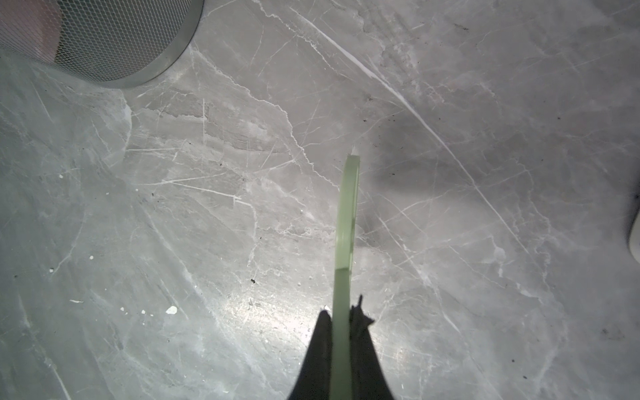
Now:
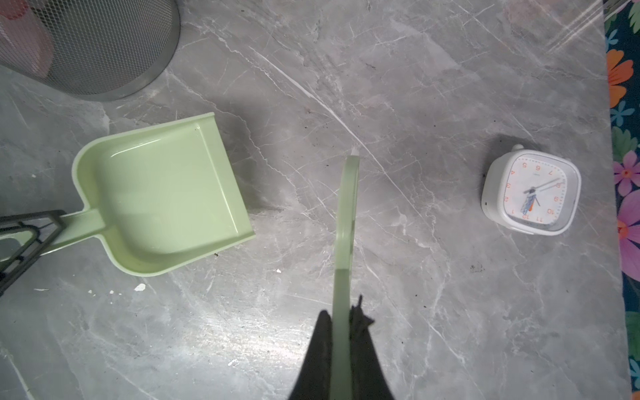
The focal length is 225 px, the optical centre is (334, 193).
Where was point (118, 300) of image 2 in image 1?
[150, 321]
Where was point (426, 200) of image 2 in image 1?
[538, 230]
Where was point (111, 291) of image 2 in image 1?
[143, 311]
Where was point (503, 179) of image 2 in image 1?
out of view
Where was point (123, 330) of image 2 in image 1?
[157, 355]
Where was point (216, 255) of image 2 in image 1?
[253, 281]
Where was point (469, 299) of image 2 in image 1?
[595, 375]
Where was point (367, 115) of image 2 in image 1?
[453, 102]
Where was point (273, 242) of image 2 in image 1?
[320, 272]
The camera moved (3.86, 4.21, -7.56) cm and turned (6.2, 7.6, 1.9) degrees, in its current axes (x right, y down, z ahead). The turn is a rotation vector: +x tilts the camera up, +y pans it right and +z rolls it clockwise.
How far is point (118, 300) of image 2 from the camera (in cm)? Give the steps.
Match in image 1: (150, 321)
Lens distortion: small, but non-square pixels can throw off triangulation
Depth ~ 28.4 cm
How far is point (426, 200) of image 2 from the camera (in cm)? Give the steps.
Match in image 1: (538, 230)
Lens distortion: small
With the camera's turn undone = (538, 230) rotated by (-6.2, -7.6, -1.9) degrees = (494, 245)
Disparity in x = 494 - 426 = 68 px
Pixels from centre = 494 - 334 = 160 px
Depth = (focal length * move right - pixels from centre * move ahead) / disparity = (225 * 3.86 - 160 * (-7.56)) / 68 = (868.5 - (-1209.6)) / 68 = 2078.1 / 68 = 30.6 cm
